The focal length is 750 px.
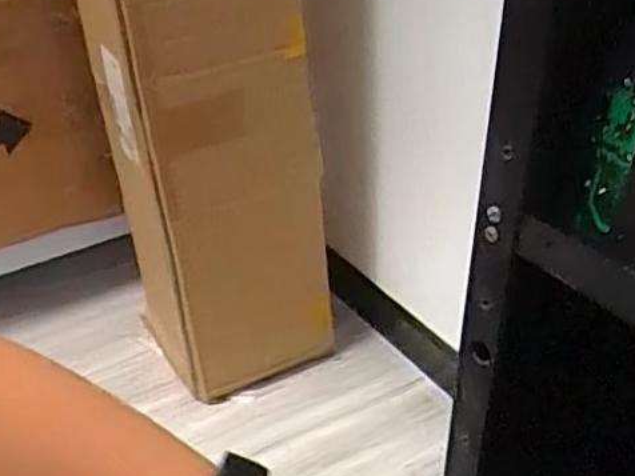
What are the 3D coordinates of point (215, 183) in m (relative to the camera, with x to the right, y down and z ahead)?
(-0.118, -0.063, 0.867)

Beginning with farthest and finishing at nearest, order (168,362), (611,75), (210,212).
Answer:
1. (168,362)
2. (210,212)
3. (611,75)

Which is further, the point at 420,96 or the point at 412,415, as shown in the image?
the point at 420,96

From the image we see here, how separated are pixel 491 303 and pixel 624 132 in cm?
9.5

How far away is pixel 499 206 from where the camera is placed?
0.311 metres

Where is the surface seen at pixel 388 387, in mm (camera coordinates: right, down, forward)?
(95, 198, 997)

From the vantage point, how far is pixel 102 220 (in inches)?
42.12

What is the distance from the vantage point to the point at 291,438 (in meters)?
0.923

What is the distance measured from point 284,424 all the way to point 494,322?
0.642 m

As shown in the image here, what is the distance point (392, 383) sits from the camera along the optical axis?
3.289ft

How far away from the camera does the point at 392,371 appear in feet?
3.369

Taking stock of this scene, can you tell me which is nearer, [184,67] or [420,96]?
[184,67]

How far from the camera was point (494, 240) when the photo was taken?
0.319 meters

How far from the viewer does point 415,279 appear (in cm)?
110.9

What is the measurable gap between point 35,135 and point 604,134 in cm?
82.8

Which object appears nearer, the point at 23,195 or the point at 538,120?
the point at 538,120

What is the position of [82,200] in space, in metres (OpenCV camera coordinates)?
(-0.326, -0.052, 1.040)

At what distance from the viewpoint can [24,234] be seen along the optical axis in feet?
3.430

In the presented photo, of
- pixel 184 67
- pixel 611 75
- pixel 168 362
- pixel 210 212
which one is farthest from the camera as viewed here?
pixel 168 362

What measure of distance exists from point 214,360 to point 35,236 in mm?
320

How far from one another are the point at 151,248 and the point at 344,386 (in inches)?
13.79

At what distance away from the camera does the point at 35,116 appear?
0.961 meters

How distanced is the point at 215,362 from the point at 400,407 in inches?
9.70
